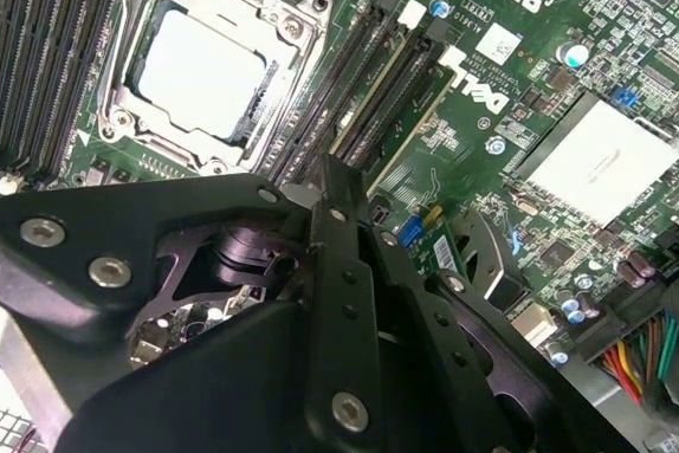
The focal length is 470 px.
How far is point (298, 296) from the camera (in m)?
0.10
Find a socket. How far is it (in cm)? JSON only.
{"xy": [209, 69], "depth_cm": 18.6}
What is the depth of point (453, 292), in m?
0.12
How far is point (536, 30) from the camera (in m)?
0.17
